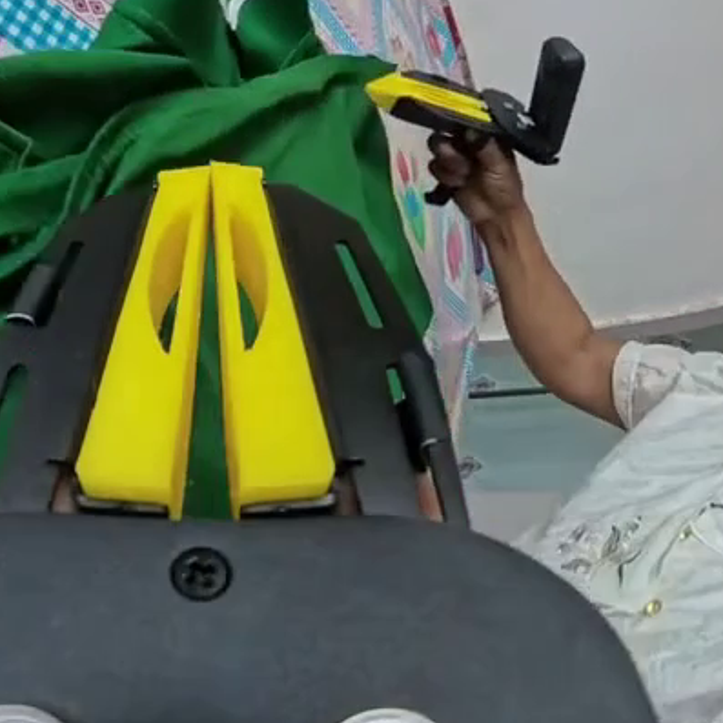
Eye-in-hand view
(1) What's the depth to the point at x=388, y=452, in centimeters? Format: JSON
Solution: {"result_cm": 7.8}
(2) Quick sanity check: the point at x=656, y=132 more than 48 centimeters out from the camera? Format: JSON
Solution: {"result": true}
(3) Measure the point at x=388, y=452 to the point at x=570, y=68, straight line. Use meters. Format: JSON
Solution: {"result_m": 0.434}
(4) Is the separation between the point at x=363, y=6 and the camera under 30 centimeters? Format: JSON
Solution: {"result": false}
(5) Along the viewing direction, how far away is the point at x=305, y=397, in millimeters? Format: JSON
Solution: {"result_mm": 80}
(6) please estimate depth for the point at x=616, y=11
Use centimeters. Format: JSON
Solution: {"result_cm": 102.9}
